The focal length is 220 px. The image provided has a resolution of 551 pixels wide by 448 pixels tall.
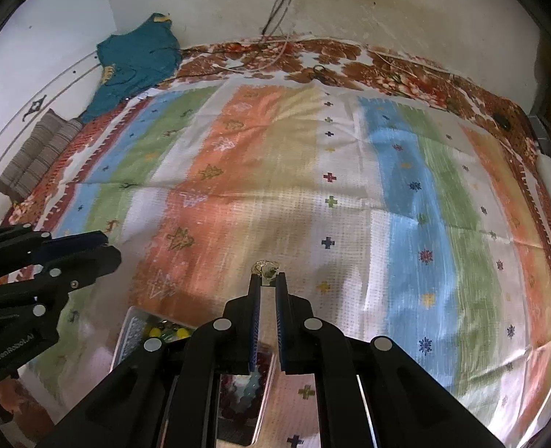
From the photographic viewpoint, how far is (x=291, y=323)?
0.262 ft

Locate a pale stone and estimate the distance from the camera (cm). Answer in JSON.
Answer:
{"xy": [266, 269], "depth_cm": 13.0}

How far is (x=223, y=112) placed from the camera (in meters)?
0.441

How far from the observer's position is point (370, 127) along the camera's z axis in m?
0.402

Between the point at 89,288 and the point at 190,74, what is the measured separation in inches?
28.95

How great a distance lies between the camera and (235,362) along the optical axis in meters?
0.063

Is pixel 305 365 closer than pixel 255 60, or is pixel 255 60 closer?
pixel 305 365

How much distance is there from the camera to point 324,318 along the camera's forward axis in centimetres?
21.6

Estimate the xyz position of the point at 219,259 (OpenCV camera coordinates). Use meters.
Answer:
(-0.069, 0.043, 0.265)

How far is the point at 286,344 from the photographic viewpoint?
7.1 centimetres

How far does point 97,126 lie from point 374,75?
3.025 feet

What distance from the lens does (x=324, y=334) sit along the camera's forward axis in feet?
0.235

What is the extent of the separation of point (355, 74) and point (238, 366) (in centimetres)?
76.5

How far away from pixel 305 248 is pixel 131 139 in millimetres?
471

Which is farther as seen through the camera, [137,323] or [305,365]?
[137,323]

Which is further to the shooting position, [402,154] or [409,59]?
[409,59]

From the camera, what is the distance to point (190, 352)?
0.060 m

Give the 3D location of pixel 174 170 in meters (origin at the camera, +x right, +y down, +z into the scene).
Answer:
(-0.174, -0.094, 0.353)
